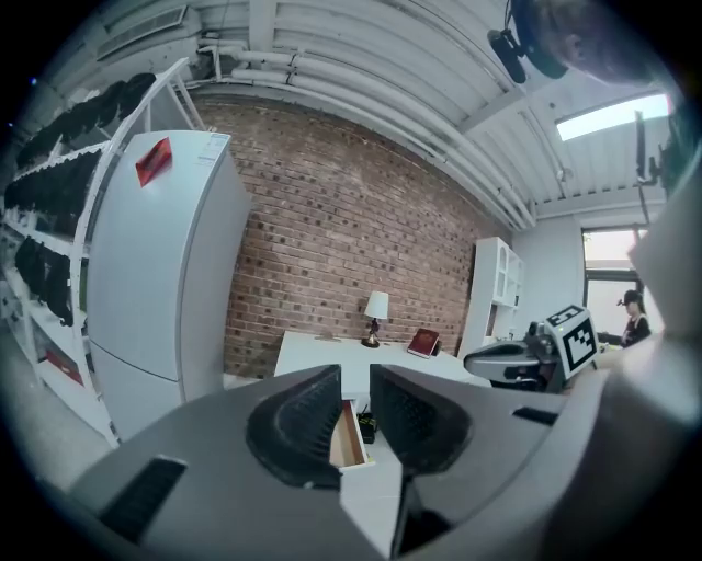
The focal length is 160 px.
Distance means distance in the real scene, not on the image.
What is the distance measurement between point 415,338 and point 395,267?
56.2 cm

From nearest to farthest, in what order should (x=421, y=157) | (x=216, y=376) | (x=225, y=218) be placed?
(x=225, y=218)
(x=216, y=376)
(x=421, y=157)

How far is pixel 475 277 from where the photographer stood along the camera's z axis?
1.561 meters

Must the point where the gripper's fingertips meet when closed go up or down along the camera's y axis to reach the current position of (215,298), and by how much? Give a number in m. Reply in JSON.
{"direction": "down", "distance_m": 0.035}

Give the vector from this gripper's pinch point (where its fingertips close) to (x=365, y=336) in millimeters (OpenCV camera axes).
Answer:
(98, 381, 1117)

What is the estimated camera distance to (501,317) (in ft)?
5.666

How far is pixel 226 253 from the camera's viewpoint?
2.314 ft

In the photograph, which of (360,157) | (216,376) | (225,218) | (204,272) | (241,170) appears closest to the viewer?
(204,272)

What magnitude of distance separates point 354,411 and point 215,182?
40.93 inches

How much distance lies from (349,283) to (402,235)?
0.605m

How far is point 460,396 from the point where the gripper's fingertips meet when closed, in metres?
0.068

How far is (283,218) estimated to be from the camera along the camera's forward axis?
3.307 feet

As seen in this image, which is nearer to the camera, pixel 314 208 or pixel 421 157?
pixel 314 208

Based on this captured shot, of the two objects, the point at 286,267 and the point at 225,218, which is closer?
the point at 225,218

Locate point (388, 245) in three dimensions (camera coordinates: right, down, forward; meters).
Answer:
(0.291, -0.273, 1.272)

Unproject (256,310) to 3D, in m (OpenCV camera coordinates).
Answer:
(-0.615, 0.194, 0.967)

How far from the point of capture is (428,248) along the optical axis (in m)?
1.415

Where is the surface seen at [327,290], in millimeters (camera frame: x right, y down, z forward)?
(-168, 72, 1121)

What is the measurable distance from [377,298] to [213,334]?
98.2 centimetres

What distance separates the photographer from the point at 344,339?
1.148 metres

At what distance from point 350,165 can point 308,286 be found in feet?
3.235

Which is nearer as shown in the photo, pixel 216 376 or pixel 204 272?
pixel 204 272

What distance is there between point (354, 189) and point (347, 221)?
28.2 centimetres

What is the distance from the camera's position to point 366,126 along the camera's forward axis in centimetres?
118.6

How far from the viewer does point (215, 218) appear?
0.514 m

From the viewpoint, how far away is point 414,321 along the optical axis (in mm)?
1378

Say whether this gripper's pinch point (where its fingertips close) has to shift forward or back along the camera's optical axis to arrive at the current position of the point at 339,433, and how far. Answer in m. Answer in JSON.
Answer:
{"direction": "forward", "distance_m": 0.453}
